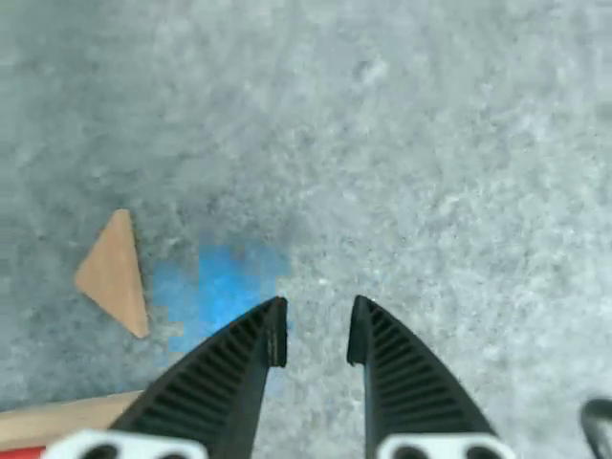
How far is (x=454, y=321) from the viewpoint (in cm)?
15.9

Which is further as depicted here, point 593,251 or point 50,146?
point 50,146

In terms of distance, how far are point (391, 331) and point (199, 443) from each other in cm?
5.4

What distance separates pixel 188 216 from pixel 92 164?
1.71 inches

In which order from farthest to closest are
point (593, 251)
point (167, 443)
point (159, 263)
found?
point (159, 263)
point (593, 251)
point (167, 443)

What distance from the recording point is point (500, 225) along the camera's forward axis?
0.153 m

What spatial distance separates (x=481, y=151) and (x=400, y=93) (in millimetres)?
35

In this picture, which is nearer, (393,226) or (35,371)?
(393,226)

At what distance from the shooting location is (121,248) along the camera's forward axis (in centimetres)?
16.2

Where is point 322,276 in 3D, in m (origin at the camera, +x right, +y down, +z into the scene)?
(0.002, 0.018, 0.163)

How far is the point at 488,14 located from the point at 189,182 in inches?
4.77

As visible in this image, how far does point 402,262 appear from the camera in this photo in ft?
0.521

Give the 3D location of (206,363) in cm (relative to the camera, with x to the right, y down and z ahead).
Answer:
(-2.4, 2.9, 9.5)

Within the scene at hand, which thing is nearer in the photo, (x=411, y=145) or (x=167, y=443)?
(x=167, y=443)

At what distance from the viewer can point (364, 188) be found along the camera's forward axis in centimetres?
15.8

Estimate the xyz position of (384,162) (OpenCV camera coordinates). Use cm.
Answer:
(2.5, -2.5, 15.6)

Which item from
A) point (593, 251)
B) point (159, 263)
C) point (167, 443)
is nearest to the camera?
point (167, 443)

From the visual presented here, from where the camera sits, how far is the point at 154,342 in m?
0.174

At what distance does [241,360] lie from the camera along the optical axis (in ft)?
0.323

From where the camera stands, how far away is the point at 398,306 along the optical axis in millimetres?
161

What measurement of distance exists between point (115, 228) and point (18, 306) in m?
0.062

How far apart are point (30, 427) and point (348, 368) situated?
134 mm

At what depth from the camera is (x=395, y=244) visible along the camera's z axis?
158mm
